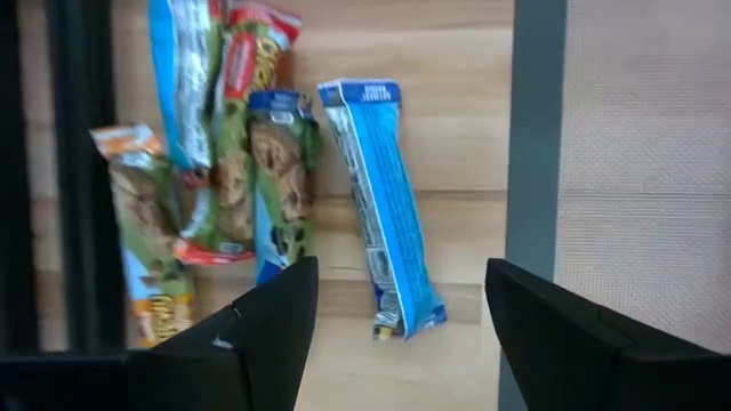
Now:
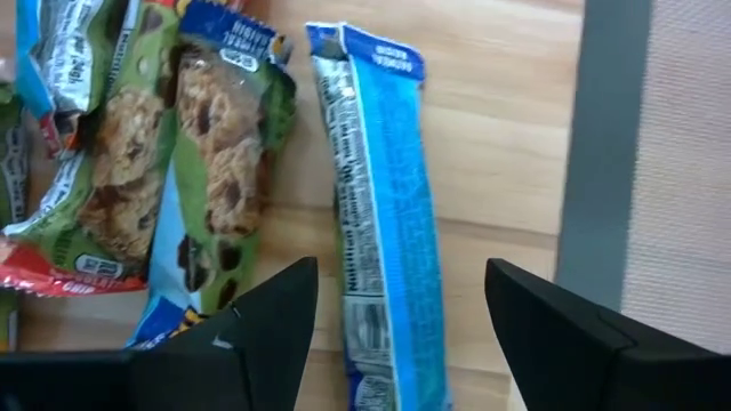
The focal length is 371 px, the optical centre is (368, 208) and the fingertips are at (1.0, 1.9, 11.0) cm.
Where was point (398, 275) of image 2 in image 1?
[392, 233]
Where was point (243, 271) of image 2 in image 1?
[307, 240]
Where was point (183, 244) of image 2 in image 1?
[273, 231]
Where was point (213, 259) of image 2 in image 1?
[289, 237]
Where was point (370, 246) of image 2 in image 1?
[374, 219]
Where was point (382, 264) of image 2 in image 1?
[381, 228]
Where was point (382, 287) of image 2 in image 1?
[383, 241]
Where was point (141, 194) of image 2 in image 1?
[244, 206]
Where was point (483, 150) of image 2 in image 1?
[448, 140]
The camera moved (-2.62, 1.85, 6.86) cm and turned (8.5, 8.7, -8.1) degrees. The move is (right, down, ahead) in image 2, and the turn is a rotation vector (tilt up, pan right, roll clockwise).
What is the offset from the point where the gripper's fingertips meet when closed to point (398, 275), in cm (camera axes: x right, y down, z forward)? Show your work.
Match in image 1: (392, 233)
Lens distortion: small
With the camera's turn undone = (392, 233) rotated by (-8.5, -8.7, 8.1) degrees = (328, 289)
Disparity in x = 328 - 398 = -70 px
Pixels from centre = 328 - 368 = -40 px
Depth = (focal length * move right - pixels from centre * move ahead) / disparity = (371 * (-2.62) - (-40) * 6.86) / (-70) = (-972.02 - (-274.4)) / (-70) = -697.62 / (-70) = 10.0 cm
Right of the camera = (x - centre x) * depth / focal length = (398 - 368) * 10.0 / 371 = 0.8 cm
Down from the camera = (y - centre y) * depth / focal length = (275 - 208) * 10.0 / 371 = 1.8 cm
Offset = (right, down, depth) - fingertips = (0.8, 1.8, 10.0) - (1.0, 1.9, 11.0) = (-0.2, -0.1, -1.0) cm
Between the fingers? yes
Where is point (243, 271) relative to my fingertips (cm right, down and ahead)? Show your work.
Match in image 1: (307, 240)
Lens distortion: small
With the camera's turn undone = (307, 240) rotated by (-8.5, -8.7, 8.1) degrees = (237, 285)
Disparity in y = 285 - 271 = 14 px
Pixels from centre = 285 - 208 = 77 px
Depth = (focal length * move down - pixels from centre * move ahead) / disparity = (371 * 1.85 - 77 * 6.86) / 14 = (686.35 - 528.22) / 14 = 158.13 / 14 = 11.3 cm
Right of the camera = (x - centre x) * depth / focal length = (243 - 368) * 11.3 / 371 = -3.8 cm
Down from the camera = (y - centre y) * depth / focal length = (271 - 208) * 11.3 / 371 = 1.9 cm
Offset = (right, down, depth) - fingertips = (-3.8, 1.9, 11.3) - (1.0, 1.9, 11.0) = (-4.8, 0.0, 0.3) cm
Between the fingers? maybe
